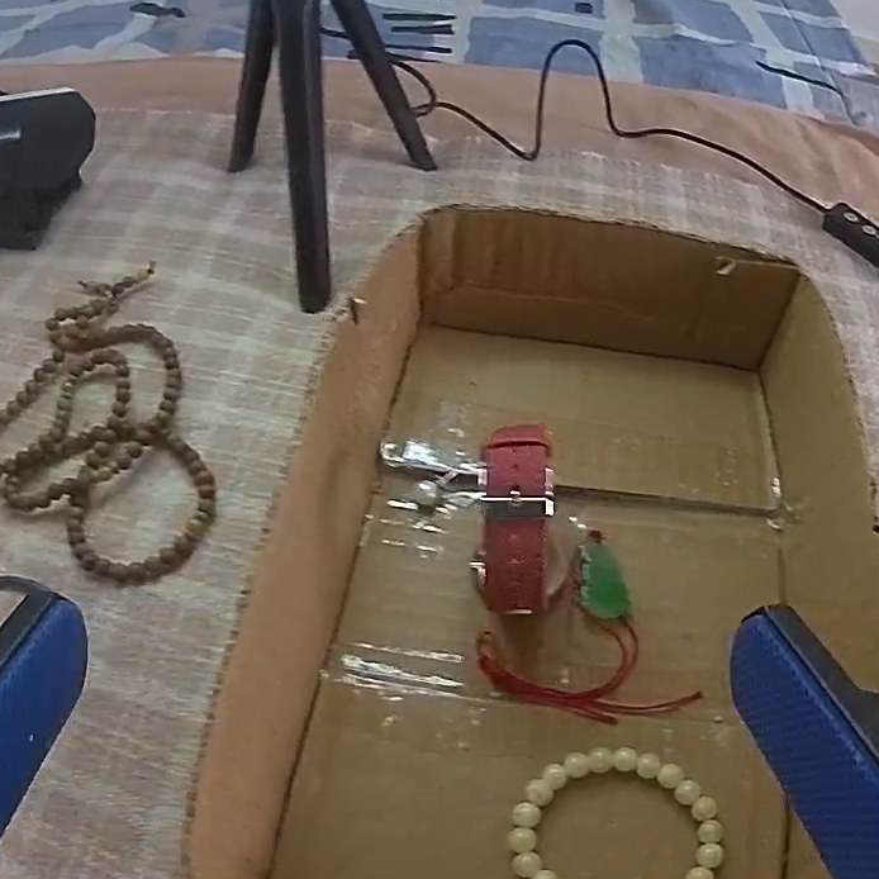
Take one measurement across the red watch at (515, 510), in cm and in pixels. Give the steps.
True span ≈ 5.6 cm
Edges: (506, 613), (523, 425)
Span in the image = √((523 − 506)² + (613 − 425)²) = 189 px
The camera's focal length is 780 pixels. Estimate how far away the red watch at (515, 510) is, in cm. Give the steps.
Distance = focal length × true span ÷ span in the image = 780 × 5.6 ÷ 189 = 23.1 cm
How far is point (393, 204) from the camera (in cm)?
41.6
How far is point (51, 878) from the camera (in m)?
0.187
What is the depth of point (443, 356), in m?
0.325
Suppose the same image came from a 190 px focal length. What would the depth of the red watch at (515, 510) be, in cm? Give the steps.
Distance = focal length × true span ÷ span in the image = 190 × 5.6 ÷ 189 = 5.6 cm
